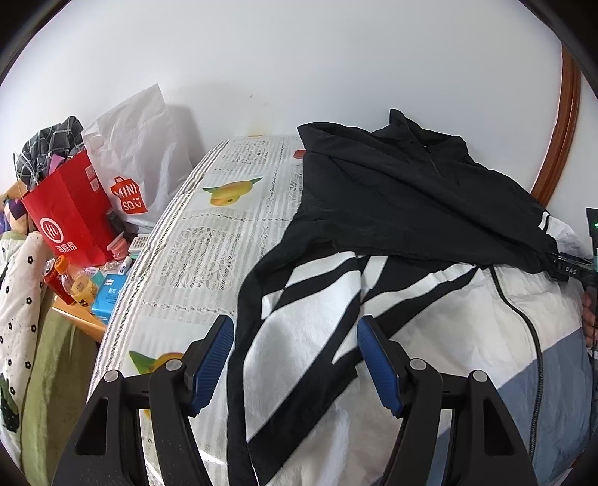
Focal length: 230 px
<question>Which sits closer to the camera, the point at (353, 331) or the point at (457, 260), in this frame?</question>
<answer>The point at (353, 331) is in front.</answer>
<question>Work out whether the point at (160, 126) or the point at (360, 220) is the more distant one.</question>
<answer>That's the point at (160, 126).</answer>
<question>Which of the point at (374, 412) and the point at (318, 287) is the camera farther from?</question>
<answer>The point at (318, 287) is further away.</answer>
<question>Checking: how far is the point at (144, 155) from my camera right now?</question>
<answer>343 millimeters, roughly.</answer>
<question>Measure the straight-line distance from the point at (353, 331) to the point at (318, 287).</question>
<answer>My estimate is 47 millimeters.</answer>
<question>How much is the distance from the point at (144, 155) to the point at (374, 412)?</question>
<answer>I'd say 512 millimeters.</answer>
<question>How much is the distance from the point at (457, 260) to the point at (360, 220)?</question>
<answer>approx 120 millimeters</answer>
